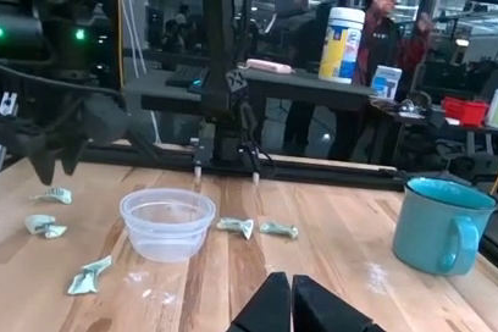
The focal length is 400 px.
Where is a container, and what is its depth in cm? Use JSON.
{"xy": [167, 214], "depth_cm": 50.6}
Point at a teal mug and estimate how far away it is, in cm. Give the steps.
Location: (447, 212)
Edge pixels: (400, 213), (479, 240)
Size in pixels = √((479 - 400)² + (240 - 213)²) = 83 px
Physical size ≈ 9.4 cm
Depth = focal length × physical size / size in pixels = 400 × 9.4 / 83 = 45.3 cm
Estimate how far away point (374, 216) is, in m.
0.645
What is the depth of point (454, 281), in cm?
48.2
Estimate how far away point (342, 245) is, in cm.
53.2
